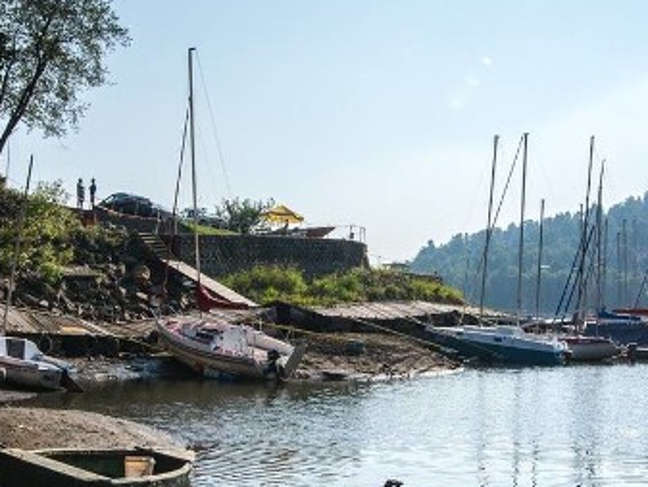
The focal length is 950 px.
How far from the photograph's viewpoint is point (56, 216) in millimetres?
50151

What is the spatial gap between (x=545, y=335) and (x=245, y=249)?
22.0 meters

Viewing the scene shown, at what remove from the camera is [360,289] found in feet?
219

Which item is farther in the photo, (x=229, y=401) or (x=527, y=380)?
(x=527, y=380)

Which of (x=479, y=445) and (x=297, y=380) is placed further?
(x=297, y=380)

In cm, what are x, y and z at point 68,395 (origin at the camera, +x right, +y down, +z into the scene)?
(-860, 519, 3420)

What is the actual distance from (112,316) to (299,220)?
105 feet

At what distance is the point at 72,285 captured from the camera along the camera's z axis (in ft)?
156

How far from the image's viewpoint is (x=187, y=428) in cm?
2839

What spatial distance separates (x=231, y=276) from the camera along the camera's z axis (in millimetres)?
61568

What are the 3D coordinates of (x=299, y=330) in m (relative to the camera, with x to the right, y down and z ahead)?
(-1.21, 4.69, 52.38)

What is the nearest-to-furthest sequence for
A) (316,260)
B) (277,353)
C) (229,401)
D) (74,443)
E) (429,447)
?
(74,443) < (429,447) < (229,401) < (277,353) < (316,260)

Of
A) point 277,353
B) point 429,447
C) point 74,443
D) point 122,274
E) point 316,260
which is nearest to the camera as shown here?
point 74,443

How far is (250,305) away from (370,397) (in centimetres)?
1500

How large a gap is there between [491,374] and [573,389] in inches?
300

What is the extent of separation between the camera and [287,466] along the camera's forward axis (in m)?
22.4

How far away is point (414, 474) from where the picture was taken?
2228cm

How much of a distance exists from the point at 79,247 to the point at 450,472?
32461 mm

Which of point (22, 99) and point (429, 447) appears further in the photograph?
point (22, 99)

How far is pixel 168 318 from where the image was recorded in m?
45.5

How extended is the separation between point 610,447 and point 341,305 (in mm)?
34277

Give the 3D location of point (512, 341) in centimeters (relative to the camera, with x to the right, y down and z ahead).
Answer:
(1235, 642, 6108)

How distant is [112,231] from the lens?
5414 cm
